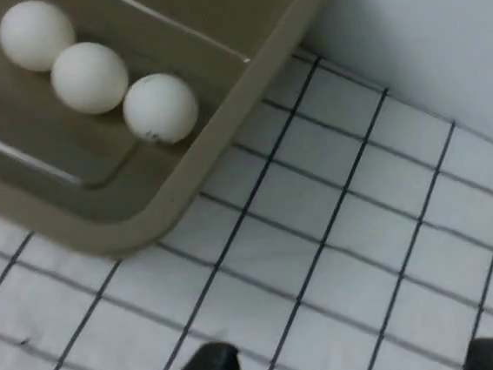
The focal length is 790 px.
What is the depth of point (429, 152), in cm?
49.0
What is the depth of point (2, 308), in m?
0.394
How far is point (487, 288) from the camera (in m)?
0.451
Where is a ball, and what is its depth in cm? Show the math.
Position in the image: (90, 70)
Opposite edges: (50, 78), (128, 78)
Span in the image = 128 - 50 = 78 px
Actual span ~ 4.0 cm
Distance = focal length * actual span / span in the image = 790 * 4.0 / 78 = 40.5 cm
